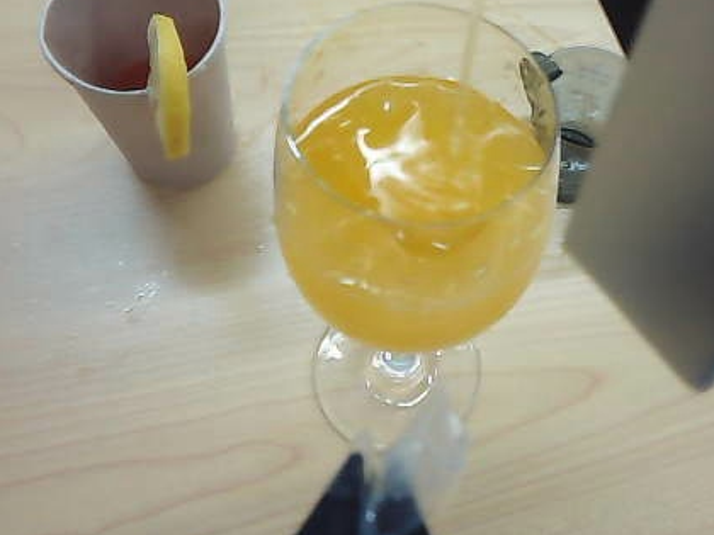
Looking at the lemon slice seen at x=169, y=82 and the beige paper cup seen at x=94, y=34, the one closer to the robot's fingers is the lemon slice.
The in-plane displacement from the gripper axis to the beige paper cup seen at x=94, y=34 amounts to 15.1 cm left and 3.3 cm down.
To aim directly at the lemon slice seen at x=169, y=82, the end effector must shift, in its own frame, down.
